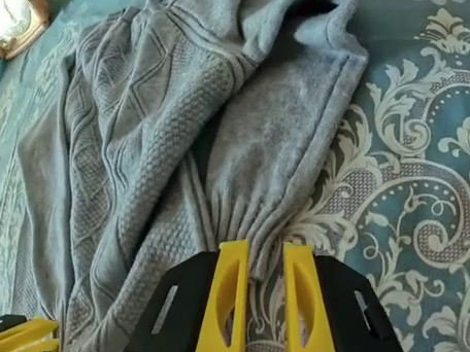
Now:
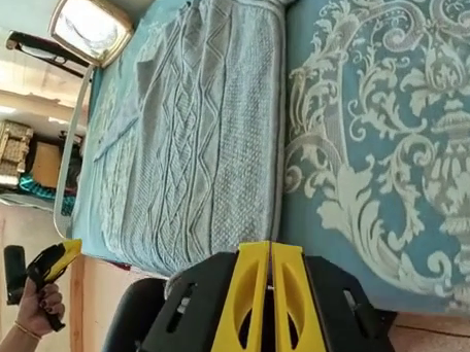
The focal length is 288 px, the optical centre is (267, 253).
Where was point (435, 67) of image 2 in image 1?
out of view
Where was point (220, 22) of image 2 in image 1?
[155, 60]
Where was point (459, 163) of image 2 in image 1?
out of view
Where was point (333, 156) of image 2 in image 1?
out of view
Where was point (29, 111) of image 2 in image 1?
out of view
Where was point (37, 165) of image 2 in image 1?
out of view
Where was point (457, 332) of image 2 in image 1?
out of view
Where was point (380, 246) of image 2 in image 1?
out of view
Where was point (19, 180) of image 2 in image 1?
out of view
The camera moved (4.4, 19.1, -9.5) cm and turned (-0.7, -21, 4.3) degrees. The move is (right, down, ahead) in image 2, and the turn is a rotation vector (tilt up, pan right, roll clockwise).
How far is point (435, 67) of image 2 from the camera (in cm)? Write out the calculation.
Match in image 1: out of view, so can't triangulate
Estimated depth ≈ 19.7 cm
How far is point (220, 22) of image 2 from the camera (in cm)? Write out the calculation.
Match in image 1: (155, 60)
Lens distortion: too large to triangulate
Estimated depth ≈ 41.7 cm
